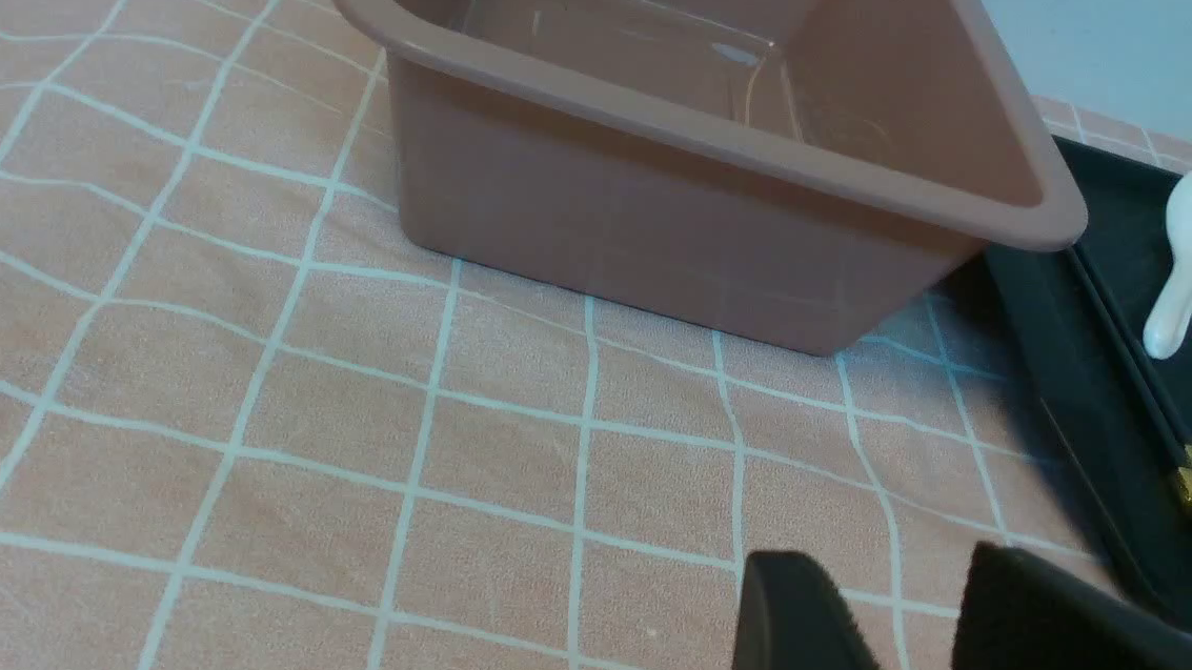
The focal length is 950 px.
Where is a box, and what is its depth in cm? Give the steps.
Position in the image: (687, 205)
Opposite edges: (398, 174), (1070, 174)
Size in the image = 1070 - 398 = 672 px
True size ≈ 21.4 cm
Depth = focal length * true size / size in the image = 950 * 21.4 / 672 = 30.3 cm
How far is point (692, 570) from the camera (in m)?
0.28
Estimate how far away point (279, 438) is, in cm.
26.3
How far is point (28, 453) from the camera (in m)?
0.24
